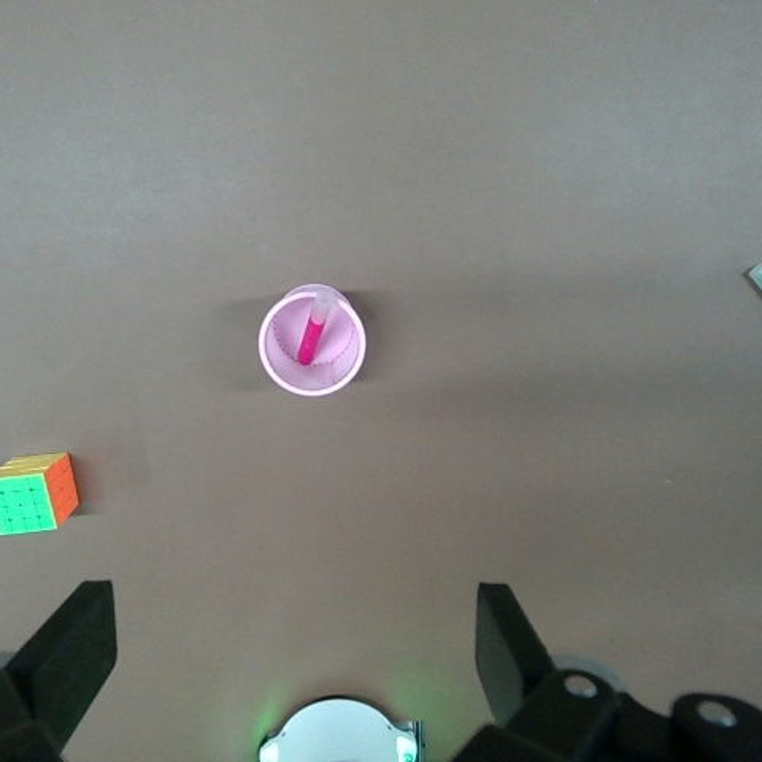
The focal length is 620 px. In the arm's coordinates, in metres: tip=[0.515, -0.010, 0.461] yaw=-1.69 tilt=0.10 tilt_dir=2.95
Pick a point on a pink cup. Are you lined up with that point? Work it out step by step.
Pink cup: at (310, 381)
Where the gripper would land: (327, 368)
Error right in the picture ≈ -0.015 m
Error up in the picture ≈ -0.008 m
Picture right, in the arm's axes = (cos(yaw), sin(yaw)) = (cos(-1.69), sin(-1.69)) = (-0.119, -0.993)
Picture up, in the arm's axes = (-sin(yaw), cos(yaw)) = (0.993, -0.119)
Move = error right × picture right + error up × picture up = -0.015 × (-0.119, -0.993) + (-0.008) × (0.993, -0.119) = (-0.006, 0.016) m
Target = tip + move = (0.515, -0.010) + (-0.006, 0.016) = (0.509, 0.006) m
Distance to move = √((-0.006)² + 0.016²) = 0.017 m
Lined up (within 0.02 m)? 0.017 < 0.02, so yes
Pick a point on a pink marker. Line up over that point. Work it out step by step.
Pink marker: at (324, 300)
Where the gripper would land: (327, 368)
Error right in the picture ≈ 0.001 m
Error up in the picture ≈ 0.068 m
Picture right, in the arm's axes = (cos(yaw), sin(yaw)) = (cos(-1.69), sin(-1.69)) = (-0.119, -0.993)
Picture up, in the arm's axes = (-sin(yaw), cos(yaw)) = (0.993, -0.119)
Move = error right × picture right + error up × picture up = 0.001 × (-0.119, -0.993) + 0.068 × (0.993, -0.119) = (0.067, -0.009) m
Target = tip + move = (0.515, -0.010) + (0.067, -0.009) = (0.582, -0.019) m
Distance to move = √(0.067² + (-0.009)²) = 0.068 m
Lined up before moving (within 0.02 m)? 0.068 ≥ 0.02, so no
